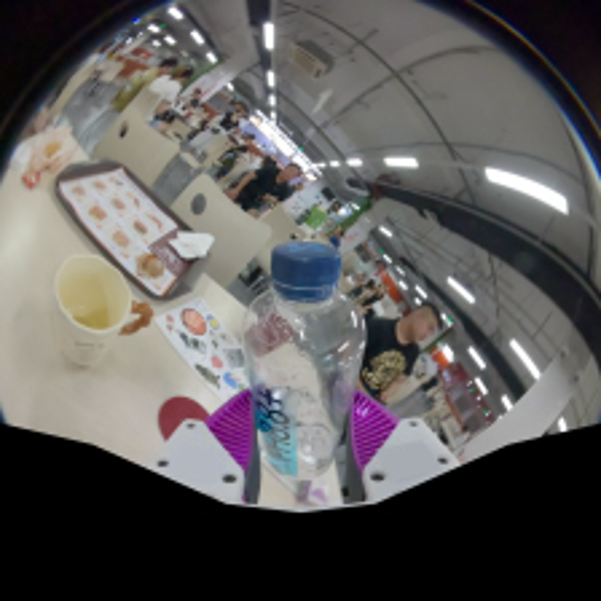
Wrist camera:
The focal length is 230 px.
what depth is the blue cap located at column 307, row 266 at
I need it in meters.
0.083 m.
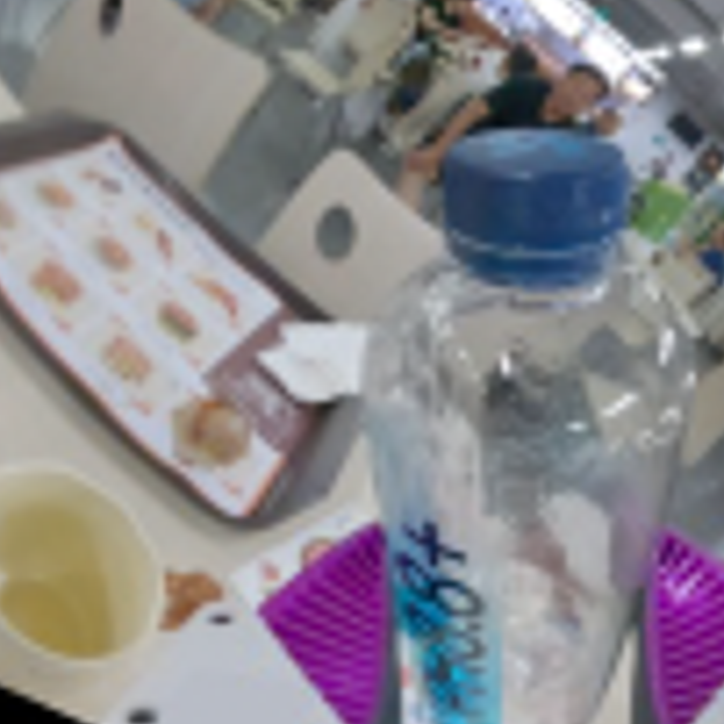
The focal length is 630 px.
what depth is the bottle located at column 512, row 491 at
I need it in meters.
0.084 m.
